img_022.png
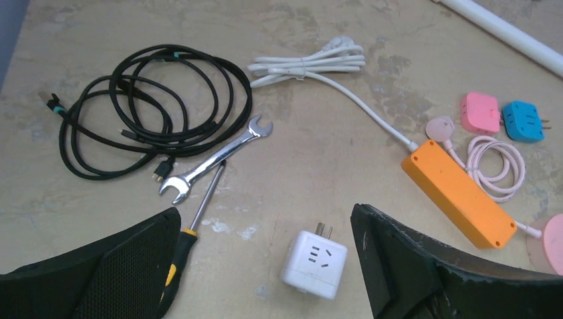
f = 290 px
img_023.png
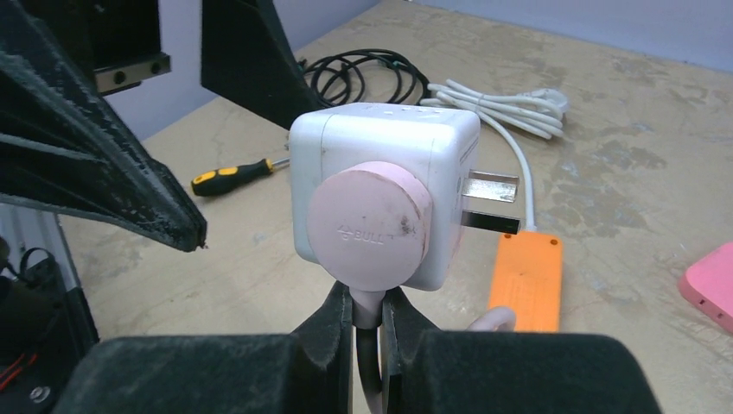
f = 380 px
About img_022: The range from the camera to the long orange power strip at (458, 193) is 37 cm.
